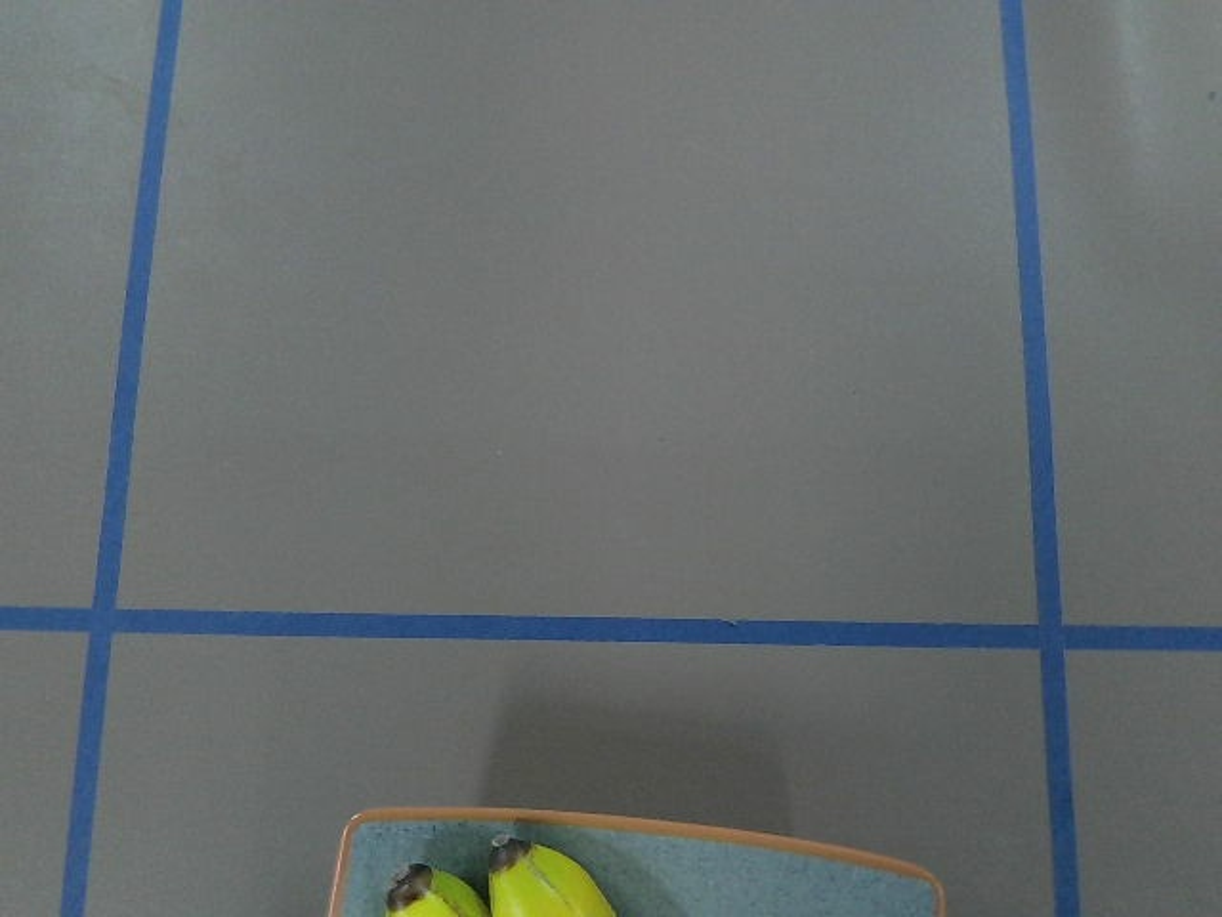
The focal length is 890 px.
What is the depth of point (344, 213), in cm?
40.9
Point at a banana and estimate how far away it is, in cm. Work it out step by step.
Location: (537, 879)
Opposite edges: (489, 875), (589, 875)
Size in pixels = 589 - 489 = 100 px
Physical size ≈ 3.4 cm
Depth = focal length × physical size / size in pixels = 890 × 3.4 / 100 = 30.3 cm
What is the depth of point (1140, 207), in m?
0.403
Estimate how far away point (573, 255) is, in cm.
40.4
